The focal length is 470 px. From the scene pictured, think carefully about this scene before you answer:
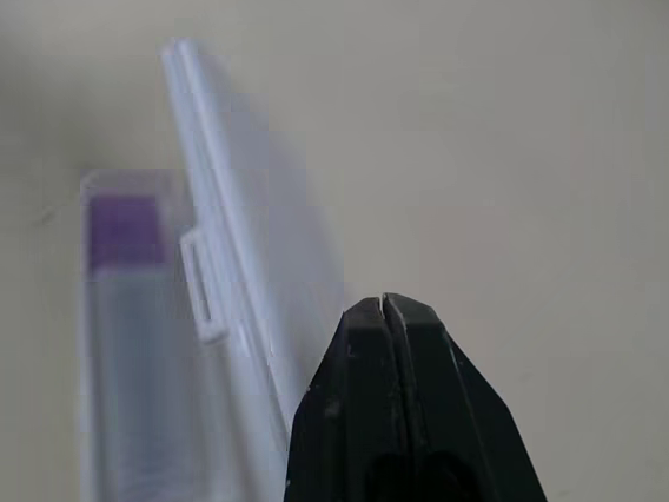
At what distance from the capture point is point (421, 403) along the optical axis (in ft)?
0.202

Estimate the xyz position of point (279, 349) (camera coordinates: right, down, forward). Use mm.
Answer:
(-12, 21, 100)

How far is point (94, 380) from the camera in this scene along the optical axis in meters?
0.175

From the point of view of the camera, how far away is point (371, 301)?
9.0cm

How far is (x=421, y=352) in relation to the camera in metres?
0.069

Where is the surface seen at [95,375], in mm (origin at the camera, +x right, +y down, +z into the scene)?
(-91, 48, 176)

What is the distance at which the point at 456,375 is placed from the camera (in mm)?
66

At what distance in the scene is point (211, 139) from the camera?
0.145m

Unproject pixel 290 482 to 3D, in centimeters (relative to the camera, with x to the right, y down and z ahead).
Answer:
(-0.6, 2.9, 5.7)

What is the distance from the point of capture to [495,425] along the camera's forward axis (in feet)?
0.202

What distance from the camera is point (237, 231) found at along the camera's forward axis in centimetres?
11.9

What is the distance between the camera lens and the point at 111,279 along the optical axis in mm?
197
